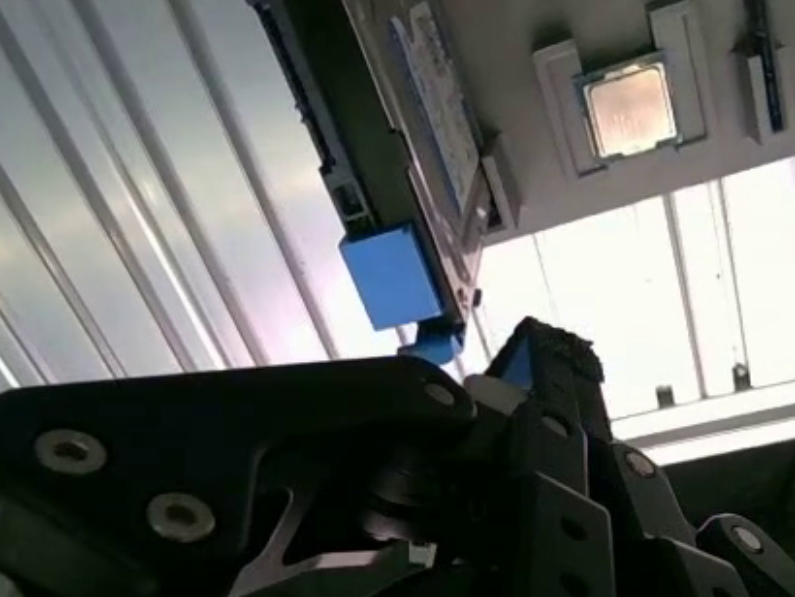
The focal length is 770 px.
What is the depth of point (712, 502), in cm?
145.3
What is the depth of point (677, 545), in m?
0.102
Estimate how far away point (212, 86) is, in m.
0.335
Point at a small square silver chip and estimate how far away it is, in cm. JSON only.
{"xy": [631, 109], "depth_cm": 31.2}
